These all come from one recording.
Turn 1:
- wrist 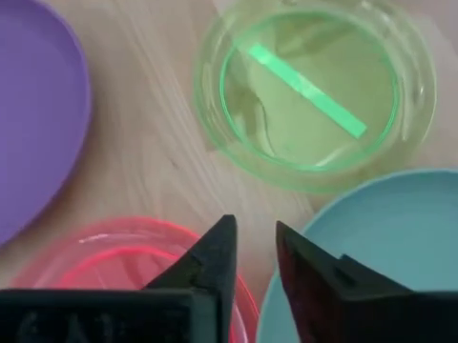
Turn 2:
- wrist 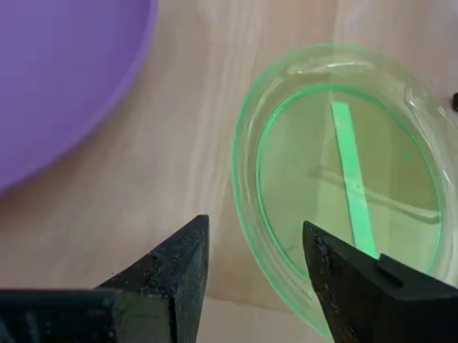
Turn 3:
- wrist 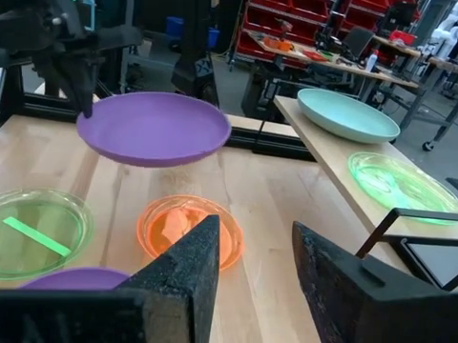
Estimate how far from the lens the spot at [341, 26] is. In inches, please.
The spot at [341, 26] lies at roughly 160.9 inches from the camera.
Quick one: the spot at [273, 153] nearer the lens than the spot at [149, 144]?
nope
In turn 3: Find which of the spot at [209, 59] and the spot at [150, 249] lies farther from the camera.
Seen from the camera, of the spot at [209, 59] and the spot at [150, 249] the further one is the spot at [209, 59].
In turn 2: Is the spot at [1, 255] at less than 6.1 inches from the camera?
yep
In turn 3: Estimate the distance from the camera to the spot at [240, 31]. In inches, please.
The camera is separated from the spot at [240, 31] by 147.6 inches.
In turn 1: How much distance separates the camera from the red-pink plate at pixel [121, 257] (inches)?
Seen from the camera, the red-pink plate at pixel [121, 257] lies at a depth of 7.0 inches.
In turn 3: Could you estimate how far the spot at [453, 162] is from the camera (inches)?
Seen from the camera, the spot at [453, 162] lies at a depth of 136.4 inches.
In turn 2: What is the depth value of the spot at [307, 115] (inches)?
Along the camera's viewing axis, the spot at [307, 115] is 6.5 inches out.
